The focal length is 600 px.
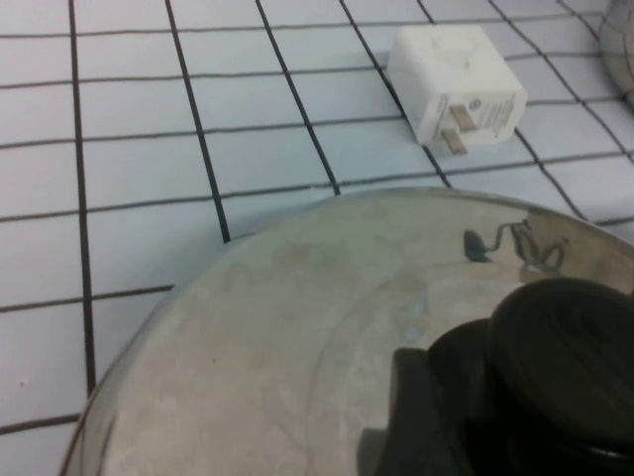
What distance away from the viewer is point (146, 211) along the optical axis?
209 mm

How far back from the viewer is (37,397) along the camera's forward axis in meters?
0.159

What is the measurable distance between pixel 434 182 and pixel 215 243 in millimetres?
94

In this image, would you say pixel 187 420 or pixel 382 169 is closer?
pixel 187 420

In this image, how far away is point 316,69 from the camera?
0.934 ft

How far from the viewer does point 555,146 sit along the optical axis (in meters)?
0.268

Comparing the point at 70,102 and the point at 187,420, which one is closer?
the point at 187,420

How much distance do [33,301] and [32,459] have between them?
0.050 m

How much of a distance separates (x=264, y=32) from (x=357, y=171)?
0.353ft

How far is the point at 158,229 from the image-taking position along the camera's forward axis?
0.205 meters

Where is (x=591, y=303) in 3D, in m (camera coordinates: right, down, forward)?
(0.046, 0.010, 0.100)

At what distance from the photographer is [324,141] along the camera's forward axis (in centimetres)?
24.9

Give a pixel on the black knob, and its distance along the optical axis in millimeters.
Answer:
(566, 367), 91 millimeters

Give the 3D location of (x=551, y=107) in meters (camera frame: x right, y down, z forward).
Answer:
(0.114, -0.067, 0.289)

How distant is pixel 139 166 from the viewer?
225 mm

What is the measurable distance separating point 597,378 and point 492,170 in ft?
0.568

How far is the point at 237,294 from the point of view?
153 mm
